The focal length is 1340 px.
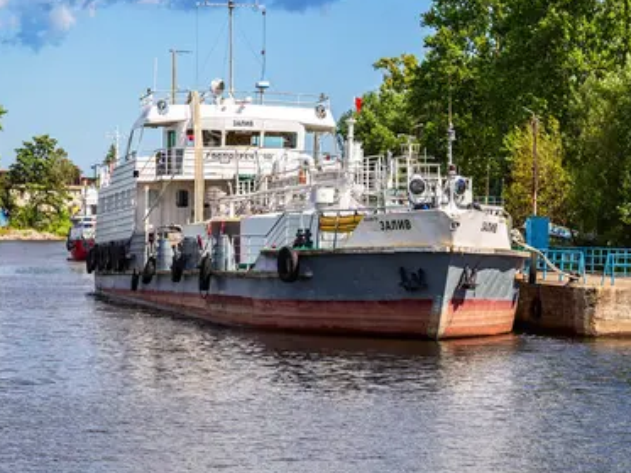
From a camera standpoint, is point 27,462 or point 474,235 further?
point 474,235

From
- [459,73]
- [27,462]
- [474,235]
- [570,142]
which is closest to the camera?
[27,462]

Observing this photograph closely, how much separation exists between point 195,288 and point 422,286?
1240cm

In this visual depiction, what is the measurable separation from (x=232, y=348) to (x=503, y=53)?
134 feet

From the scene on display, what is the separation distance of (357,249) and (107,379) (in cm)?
814

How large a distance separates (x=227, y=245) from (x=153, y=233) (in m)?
9.76

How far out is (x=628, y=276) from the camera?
47.2m

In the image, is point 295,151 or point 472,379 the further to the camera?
point 295,151

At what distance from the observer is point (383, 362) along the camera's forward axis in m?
31.8

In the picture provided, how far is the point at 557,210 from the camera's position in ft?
234

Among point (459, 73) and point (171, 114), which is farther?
point (459, 73)

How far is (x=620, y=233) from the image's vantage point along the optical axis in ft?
179

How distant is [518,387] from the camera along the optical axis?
92.6 ft

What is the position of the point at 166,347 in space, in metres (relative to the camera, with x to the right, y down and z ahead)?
(-4.03, 3.01, 36.66)

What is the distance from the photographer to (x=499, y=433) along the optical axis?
22.9 m

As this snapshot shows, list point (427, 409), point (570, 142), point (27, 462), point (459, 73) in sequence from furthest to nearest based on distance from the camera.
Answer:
point (459, 73), point (570, 142), point (427, 409), point (27, 462)

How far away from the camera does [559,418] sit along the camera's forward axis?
80.2 feet

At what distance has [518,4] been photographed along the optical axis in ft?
227

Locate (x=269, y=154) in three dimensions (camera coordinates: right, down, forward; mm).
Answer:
(-1623, -2922, 47990)

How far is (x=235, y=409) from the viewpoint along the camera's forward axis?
25.3 metres

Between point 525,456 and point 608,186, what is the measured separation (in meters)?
35.7

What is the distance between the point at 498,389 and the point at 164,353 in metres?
10.5

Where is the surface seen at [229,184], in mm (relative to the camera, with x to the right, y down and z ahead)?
(-3068, -1838, 48056)
